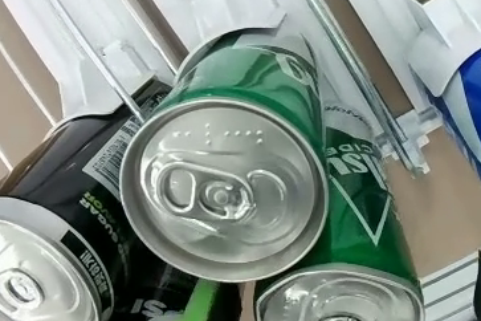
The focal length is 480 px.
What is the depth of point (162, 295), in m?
0.156
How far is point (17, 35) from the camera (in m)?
0.246
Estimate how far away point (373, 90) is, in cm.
24.1
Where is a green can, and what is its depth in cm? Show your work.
Pixel: (223, 171)
Endpoints: (123, 165), (322, 149)
Span in pixels = √((322 − 123)² + (165 − 149)²) = 200 px
Real span ≈ 4.8 cm
Depth = focal length × real span ÷ span in pixels = 480 × 4.8 ÷ 200 = 11.5 cm
